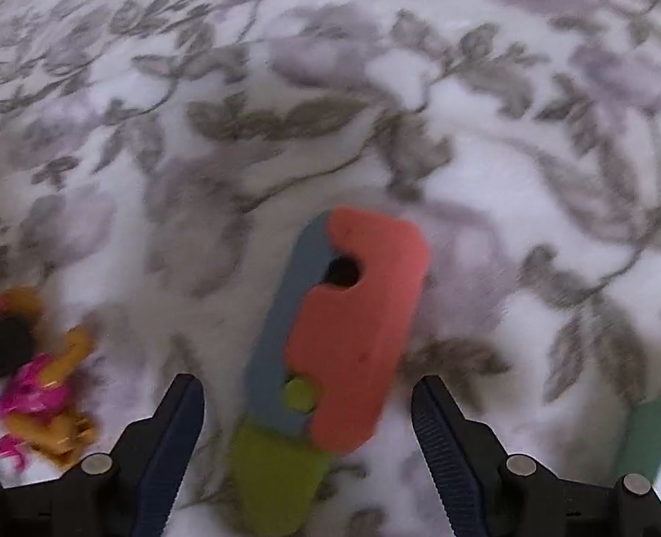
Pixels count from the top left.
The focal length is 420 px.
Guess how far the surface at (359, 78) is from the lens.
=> 17.1 cm.
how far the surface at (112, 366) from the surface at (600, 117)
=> 22.8 cm.
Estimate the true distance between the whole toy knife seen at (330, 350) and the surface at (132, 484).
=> 6.2 cm.
